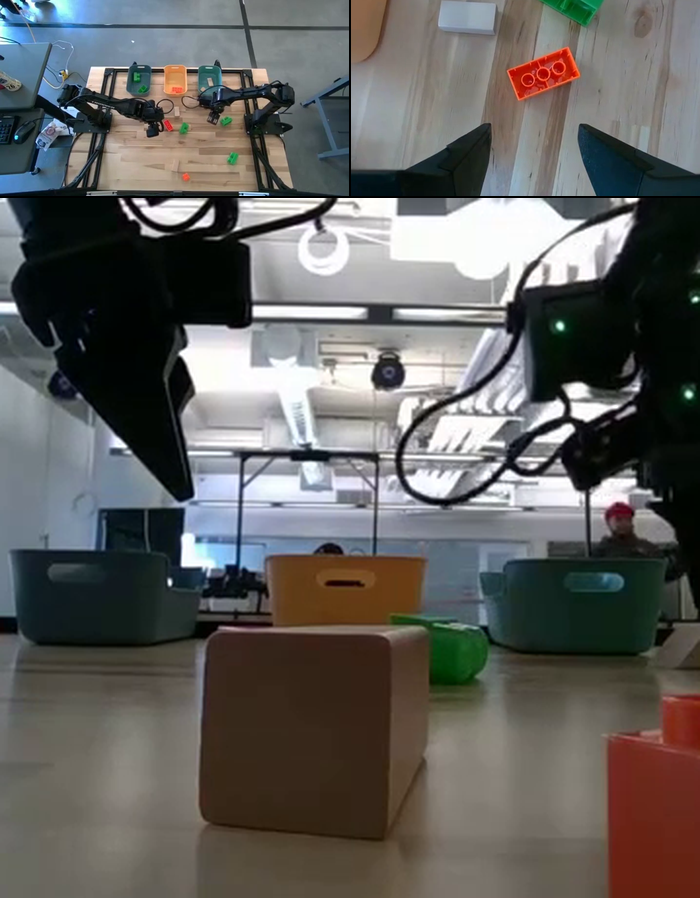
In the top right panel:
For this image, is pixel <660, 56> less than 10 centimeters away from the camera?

no

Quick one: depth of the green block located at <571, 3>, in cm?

about 21 centimeters

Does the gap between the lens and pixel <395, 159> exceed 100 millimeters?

yes

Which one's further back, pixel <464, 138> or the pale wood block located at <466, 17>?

the pale wood block located at <466, 17>

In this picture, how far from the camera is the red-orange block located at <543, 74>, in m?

about 0.19 meters

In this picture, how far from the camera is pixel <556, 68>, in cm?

about 19 centimeters

